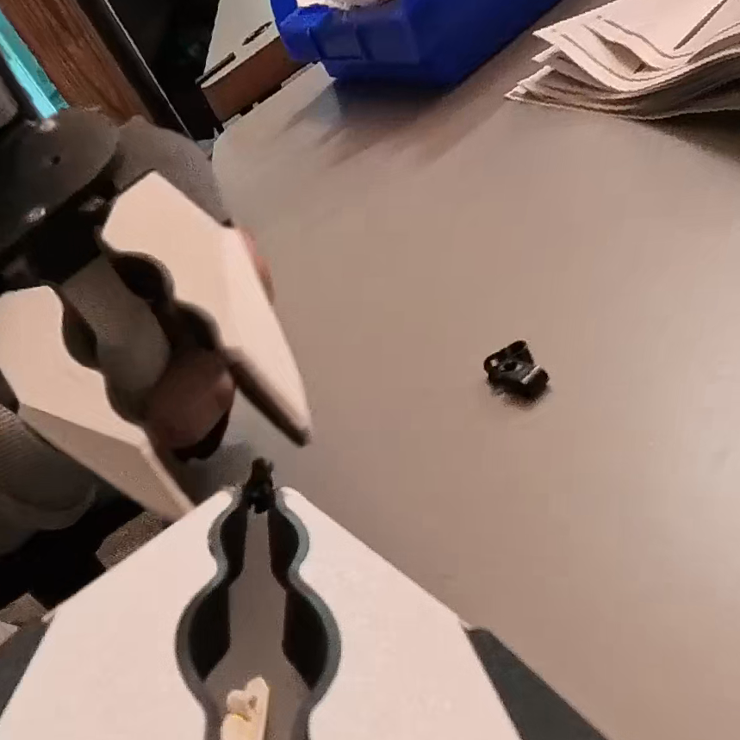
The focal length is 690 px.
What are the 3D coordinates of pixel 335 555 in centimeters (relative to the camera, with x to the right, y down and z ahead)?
(-0.5, 2.9, 10.6)

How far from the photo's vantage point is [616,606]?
0.170 m

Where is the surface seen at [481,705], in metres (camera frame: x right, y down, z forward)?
(0.013, 0.040, 0.078)

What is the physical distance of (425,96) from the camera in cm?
49.8

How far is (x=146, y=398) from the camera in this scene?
0.241 m

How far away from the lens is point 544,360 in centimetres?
25.4

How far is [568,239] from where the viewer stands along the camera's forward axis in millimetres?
303

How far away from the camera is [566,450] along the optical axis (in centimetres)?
21.7

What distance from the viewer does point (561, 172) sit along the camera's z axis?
34.4cm

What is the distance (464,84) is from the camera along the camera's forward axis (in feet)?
1.573

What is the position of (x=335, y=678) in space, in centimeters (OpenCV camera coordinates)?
(-0.4, 3.8, 7.9)

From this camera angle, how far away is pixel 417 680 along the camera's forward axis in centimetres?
8.0
